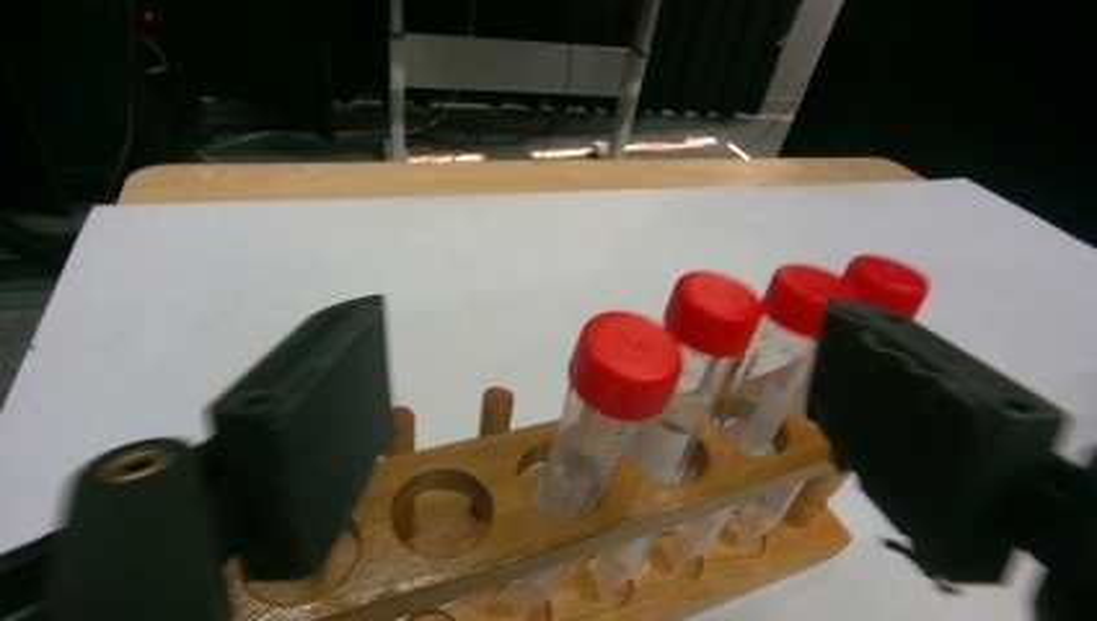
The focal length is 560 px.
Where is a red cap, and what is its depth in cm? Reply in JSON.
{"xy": [627, 358], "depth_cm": 9.3}
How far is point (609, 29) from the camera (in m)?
2.09
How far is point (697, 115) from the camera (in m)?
2.53
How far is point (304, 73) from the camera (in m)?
1.50
